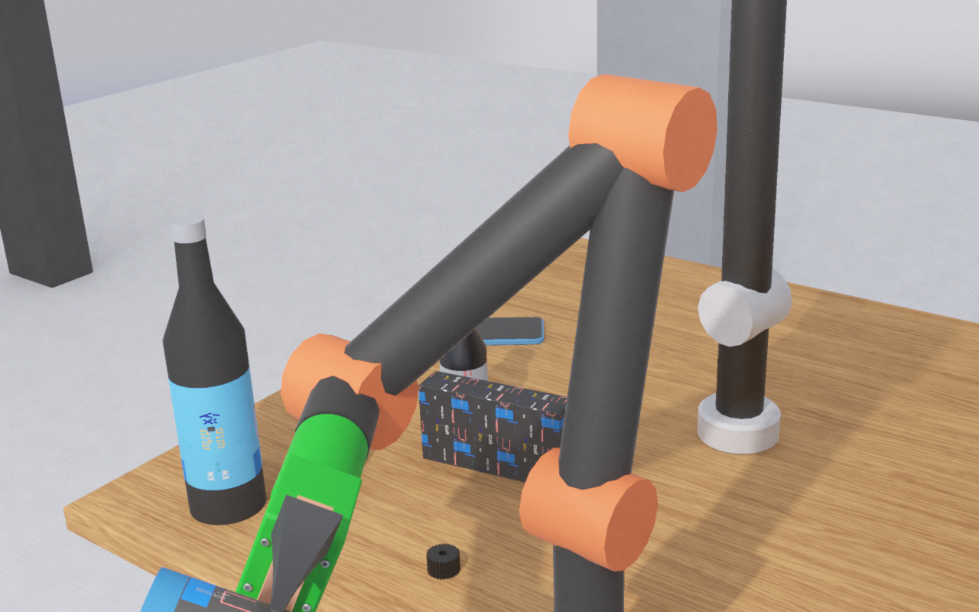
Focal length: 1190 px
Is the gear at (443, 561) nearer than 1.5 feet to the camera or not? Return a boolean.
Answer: false
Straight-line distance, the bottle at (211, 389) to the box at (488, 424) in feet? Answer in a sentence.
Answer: The straight-line distance between the bottle at (211, 389) and the box at (488, 424) is 1 foot.
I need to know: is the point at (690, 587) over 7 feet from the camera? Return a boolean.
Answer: false
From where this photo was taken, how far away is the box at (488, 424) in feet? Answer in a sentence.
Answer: Relative to the camera, the box at (488, 424) sits at a depth of 4 feet.
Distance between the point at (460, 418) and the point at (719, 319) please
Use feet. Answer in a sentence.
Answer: The estimated distance from the point at (719, 319) to the point at (460, 418) is 1 foot.
